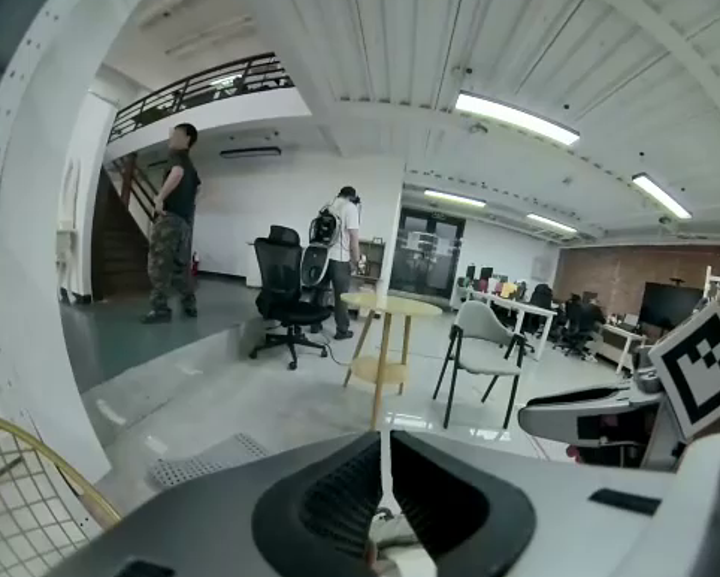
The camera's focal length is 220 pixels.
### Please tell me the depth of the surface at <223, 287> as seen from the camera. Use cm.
339.2 centimeters

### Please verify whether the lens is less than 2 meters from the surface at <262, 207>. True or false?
False

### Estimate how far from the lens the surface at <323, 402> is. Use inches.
53.6 inches

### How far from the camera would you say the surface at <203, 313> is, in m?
1.972 meters

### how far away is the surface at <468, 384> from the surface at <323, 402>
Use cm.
133.5 centimeters

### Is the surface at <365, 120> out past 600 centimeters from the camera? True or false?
False

